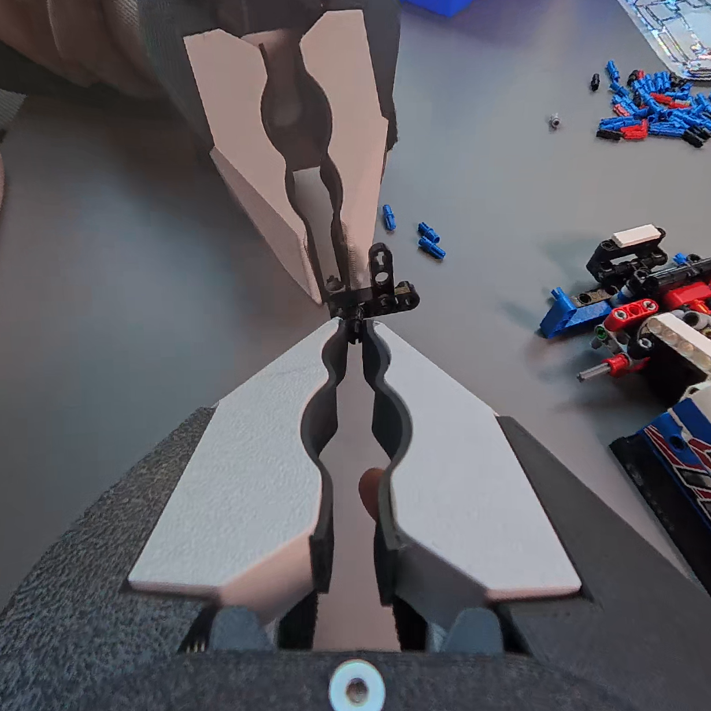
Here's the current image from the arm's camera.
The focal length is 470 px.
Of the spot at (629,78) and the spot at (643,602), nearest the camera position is the spot at (643,602).
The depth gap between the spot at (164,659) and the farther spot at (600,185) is 242 mm.
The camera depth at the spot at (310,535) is 70 mm.
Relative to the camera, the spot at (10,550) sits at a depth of 165 mm.
